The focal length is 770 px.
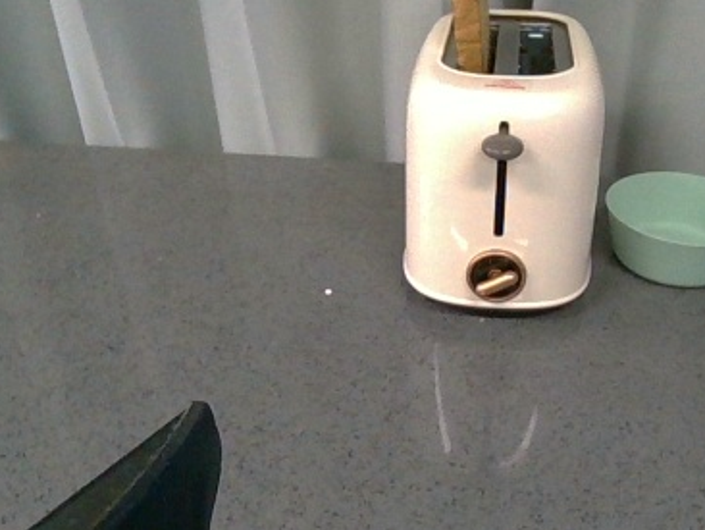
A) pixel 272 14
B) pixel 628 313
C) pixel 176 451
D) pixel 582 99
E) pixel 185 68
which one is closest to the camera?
pixel 176 451

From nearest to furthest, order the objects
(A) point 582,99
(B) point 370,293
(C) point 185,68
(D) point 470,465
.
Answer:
(D) point 470,465 → (A) point 582,99 → (B) point 370,293 → (C) point 185,68

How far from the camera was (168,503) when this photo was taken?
8.8 cm

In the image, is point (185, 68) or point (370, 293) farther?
point (185, 68)

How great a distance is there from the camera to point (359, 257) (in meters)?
0.623

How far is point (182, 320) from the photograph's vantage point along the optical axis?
1.837 ft

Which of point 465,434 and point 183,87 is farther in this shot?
point 183,87

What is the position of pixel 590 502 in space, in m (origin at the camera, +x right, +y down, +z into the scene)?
(0.124, 0.124, 0.387)

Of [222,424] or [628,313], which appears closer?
[222,424]

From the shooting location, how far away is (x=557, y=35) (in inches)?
22.51

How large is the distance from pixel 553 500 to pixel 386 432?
104 mm

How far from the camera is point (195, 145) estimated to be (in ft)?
2.772

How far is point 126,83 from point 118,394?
15.96 inches

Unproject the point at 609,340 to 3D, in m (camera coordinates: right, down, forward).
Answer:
(0.175, 0.051, 0.506)

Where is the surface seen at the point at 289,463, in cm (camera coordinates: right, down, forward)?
(-3.4, 11.0, 43.1)

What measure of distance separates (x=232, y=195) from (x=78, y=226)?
0.134 meters

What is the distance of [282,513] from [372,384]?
0.365 feet

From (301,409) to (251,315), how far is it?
114mm

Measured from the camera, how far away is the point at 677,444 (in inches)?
16.44

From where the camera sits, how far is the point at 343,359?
1.669 feet

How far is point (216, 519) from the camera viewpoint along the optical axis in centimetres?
40.0

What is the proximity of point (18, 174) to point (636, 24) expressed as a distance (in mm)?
609

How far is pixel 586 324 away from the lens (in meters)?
0.523
